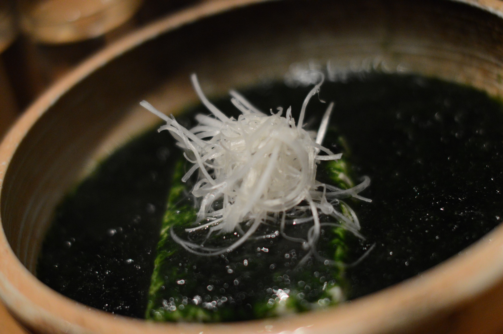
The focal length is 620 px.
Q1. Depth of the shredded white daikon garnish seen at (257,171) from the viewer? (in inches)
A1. 6.2in

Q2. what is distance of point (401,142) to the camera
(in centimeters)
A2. 18.7cm

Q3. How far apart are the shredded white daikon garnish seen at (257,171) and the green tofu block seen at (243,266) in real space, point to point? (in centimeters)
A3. 2.4cm

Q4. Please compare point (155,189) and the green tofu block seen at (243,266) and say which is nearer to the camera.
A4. The green tofu block seen at (243,266)

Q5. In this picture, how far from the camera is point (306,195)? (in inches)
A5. 6.2in

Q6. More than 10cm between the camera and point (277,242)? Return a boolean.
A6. True

